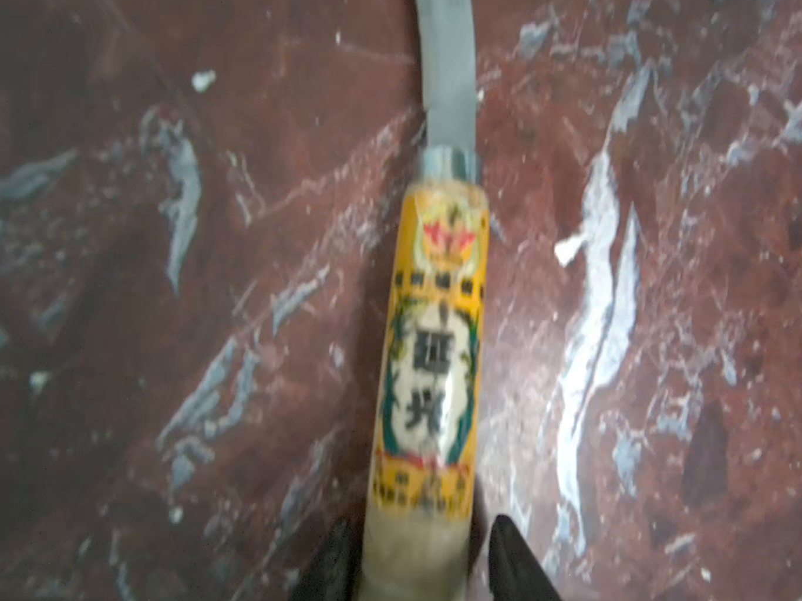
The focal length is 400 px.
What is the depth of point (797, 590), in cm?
11.8
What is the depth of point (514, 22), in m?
0.108
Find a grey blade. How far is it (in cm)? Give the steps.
Pixel: (451, 57)
Edge pixels: (421, 57), (474, 51)
Apparent size = sqrt((474 - 421)**2 + (57 - 51)**2) = 53 px
Real size ~ 1.4 cm
Depth = focal length * real size / apparent size = 400 * 1.4 / 53 = 10.6 cm
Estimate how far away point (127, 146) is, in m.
0.093
